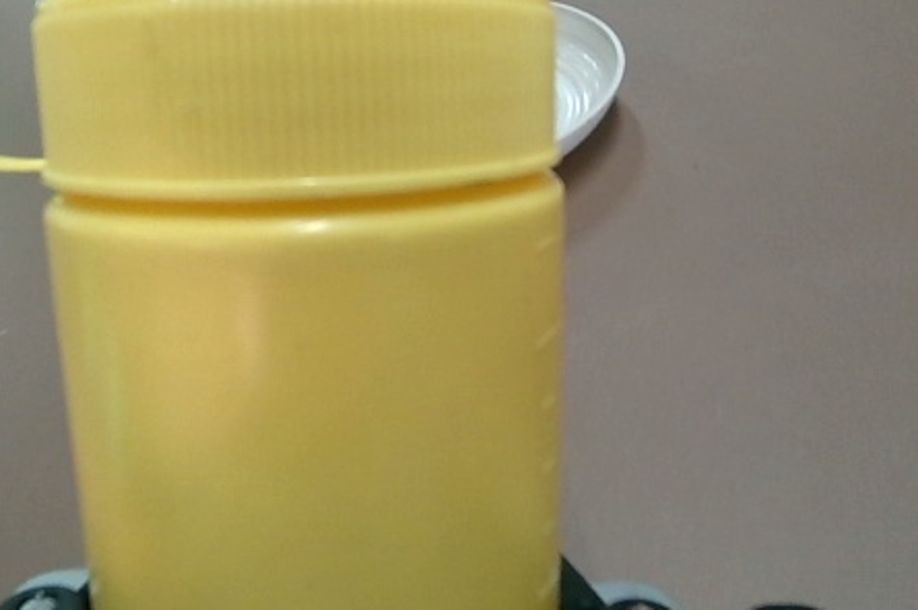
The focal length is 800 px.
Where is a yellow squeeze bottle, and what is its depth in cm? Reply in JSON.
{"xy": [308, 209], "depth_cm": 8.3}
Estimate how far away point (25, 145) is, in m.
0.471
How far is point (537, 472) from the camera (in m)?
0.098
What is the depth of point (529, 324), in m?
0.093
